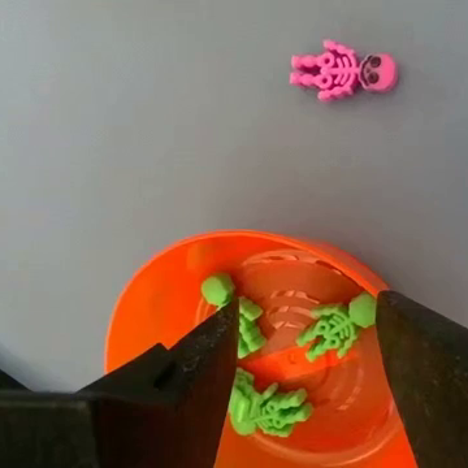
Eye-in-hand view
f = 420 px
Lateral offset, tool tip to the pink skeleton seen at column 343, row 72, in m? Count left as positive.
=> -0.017
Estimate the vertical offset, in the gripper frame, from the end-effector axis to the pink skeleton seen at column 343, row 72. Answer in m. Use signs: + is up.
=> 0.060
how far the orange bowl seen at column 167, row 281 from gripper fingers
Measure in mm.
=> 72
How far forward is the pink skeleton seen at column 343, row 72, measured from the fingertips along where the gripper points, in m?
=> 0.051
